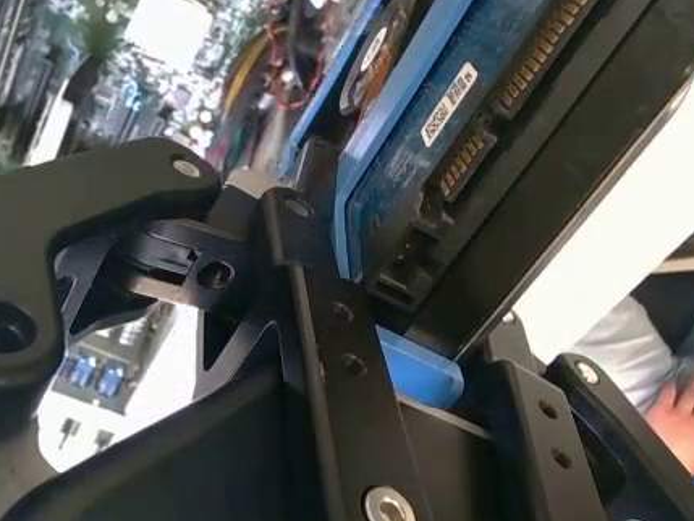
Looking at this photo, is the spot at pixel (589,93) or the spot at pixel (29,57) farther from where the picture was taken?

The spot at pixel (29,57) lies farther out.

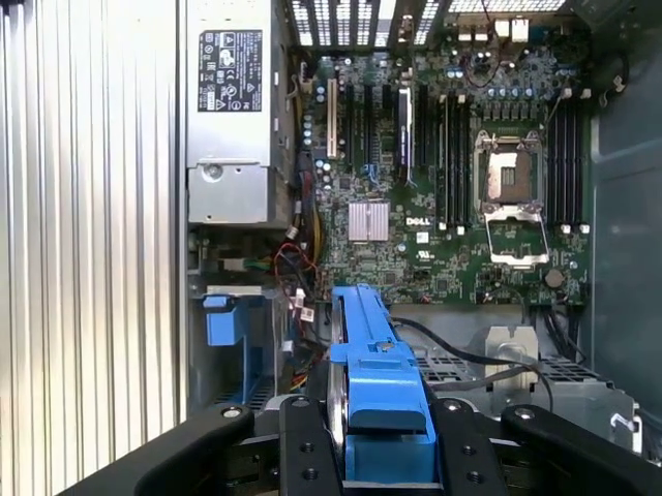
Looking at this photo, is the spot at pixel (579,230) or the spot at pixel (265,128) farther from where the picture was taken?

The spot at pixel (579,230) lies farther out.

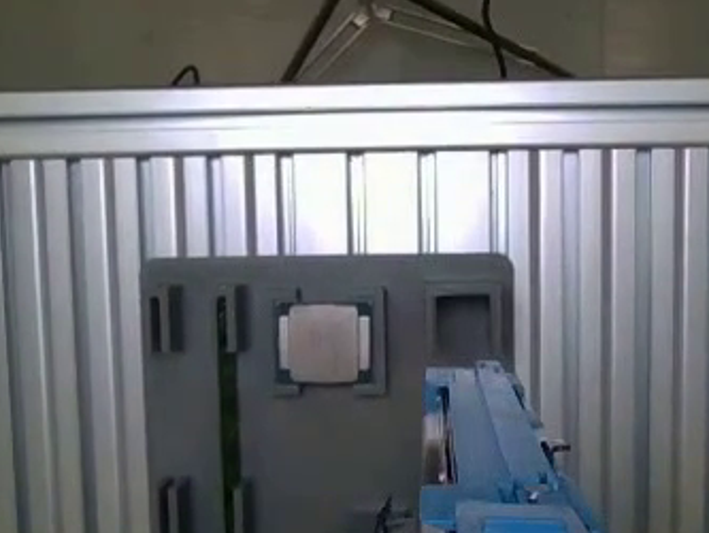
Looking at this photo, is the spot at pixel (471,463) or the spot at pixel (273,18) farther from where the picture was taken?

The spot at pixel (273,18) lies farther out.

